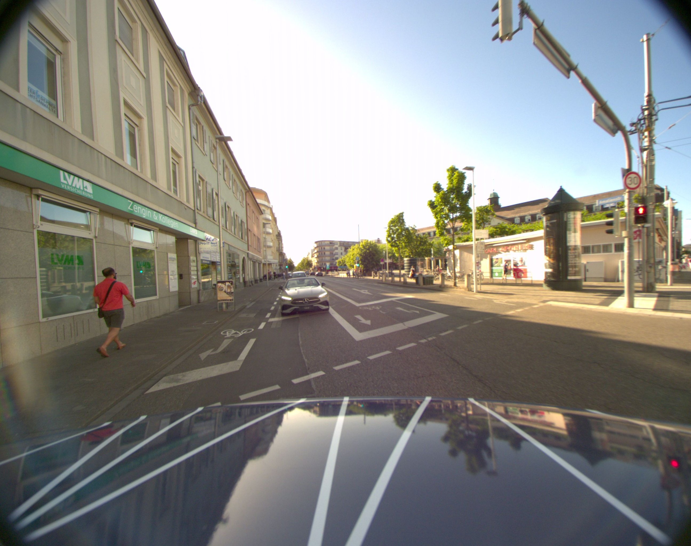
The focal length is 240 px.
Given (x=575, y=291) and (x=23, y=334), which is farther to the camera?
(x=575, y=291)

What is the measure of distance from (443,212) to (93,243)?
55.8 feet

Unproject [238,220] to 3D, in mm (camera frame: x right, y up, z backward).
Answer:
(-10261, 5279, -23104)

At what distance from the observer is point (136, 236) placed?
8.67 m

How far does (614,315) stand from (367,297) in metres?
9.18

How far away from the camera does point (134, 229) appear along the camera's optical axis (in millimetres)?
7574

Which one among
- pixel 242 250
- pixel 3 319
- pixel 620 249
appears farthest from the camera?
pixel 242 250

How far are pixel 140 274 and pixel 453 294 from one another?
14.2 m

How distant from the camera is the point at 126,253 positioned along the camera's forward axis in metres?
7.31

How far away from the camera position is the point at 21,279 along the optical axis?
448 centimetres

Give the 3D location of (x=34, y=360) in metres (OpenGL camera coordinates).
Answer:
(-5.96, -1.61, -4.64)

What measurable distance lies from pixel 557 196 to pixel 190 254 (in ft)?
62.2

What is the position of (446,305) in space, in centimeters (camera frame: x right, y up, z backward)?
(395, -121, -966)

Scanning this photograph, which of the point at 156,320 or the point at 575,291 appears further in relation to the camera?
the point at 575,291

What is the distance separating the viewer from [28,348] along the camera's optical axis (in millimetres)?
4536

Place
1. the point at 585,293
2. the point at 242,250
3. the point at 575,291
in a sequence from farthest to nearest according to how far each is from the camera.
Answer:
the point at 242,250 → the point at 575,291 → the point at 585,293

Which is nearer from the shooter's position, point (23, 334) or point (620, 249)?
point (23, 334)

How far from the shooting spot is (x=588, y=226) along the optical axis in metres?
16.1

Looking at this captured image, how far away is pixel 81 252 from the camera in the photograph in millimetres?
6026

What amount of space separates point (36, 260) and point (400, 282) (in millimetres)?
22912

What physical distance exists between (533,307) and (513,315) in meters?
2.22

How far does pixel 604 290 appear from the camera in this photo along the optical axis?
38.5 ft

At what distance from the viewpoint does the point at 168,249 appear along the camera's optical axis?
32.4 ft
